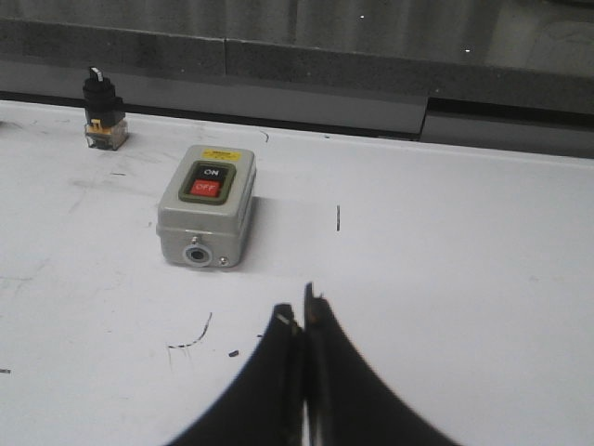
From the camera, how far is the surface at (286, 122)? In meters, please. Format: JSON
=> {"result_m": 0.532}
From the camera, how far is the surface at (591, 137)? In meters, please. Format: JSON
=> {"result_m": 0.515}
From the camera, how far is the surface at (261, 346)? In meters, please. Format: JSON
=> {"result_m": 0.088}
From the camera, how far is the surface at (432, 147)? In meters, please. Format: JSON
=> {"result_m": 0.517}
From the camera, how far is the surface at (486, 221)? In meters, please. Format: JSON
=> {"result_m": 0.408}
